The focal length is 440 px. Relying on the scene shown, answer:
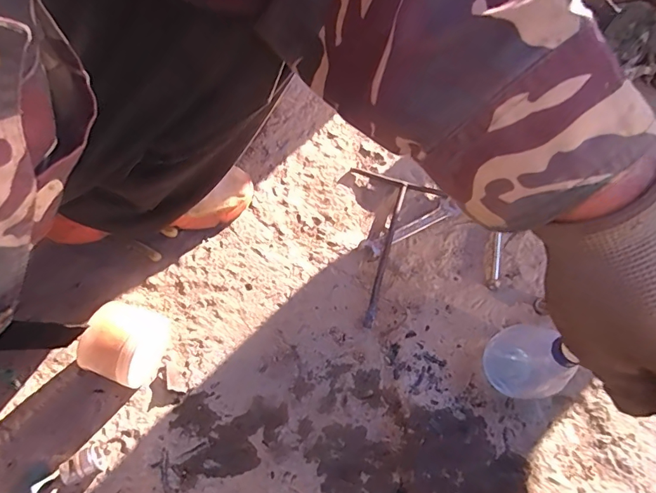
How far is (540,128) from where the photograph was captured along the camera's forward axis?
18.0 centimetres

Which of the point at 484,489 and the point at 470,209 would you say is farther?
the point at 484,489

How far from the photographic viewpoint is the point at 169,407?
0.525 metres

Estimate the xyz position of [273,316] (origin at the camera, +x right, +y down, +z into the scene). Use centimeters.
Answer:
(-7.3, 9.3, 58.2)

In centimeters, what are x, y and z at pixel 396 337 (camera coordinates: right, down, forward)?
(9.1, 12.0, 58.0)

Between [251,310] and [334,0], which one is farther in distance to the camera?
[251,310]

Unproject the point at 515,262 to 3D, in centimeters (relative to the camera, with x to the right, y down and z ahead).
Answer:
(27.3, 2.4, 63.6)

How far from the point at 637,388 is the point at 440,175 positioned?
140 mm

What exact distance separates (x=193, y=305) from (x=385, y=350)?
261 millimetres

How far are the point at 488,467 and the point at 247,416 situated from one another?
0.292 metres

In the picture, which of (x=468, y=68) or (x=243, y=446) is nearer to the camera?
(x=468, y=68)

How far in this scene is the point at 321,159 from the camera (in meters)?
0.696

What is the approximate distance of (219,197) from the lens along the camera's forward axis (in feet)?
1.958

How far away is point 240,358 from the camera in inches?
21.85

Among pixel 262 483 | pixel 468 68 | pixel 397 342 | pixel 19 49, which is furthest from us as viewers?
pixel 397 342

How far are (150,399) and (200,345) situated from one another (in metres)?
0.083

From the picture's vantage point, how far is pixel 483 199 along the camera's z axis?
0.207m

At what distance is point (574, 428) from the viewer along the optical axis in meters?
0.545

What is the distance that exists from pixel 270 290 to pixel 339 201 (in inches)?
6.90

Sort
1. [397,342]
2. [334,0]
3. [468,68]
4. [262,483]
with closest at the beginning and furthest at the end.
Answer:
[468,68]
[334,0]
[262,483]
[397,342]

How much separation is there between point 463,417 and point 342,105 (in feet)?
1.431

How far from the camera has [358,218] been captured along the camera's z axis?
2.167 feet

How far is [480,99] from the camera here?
0.187 m
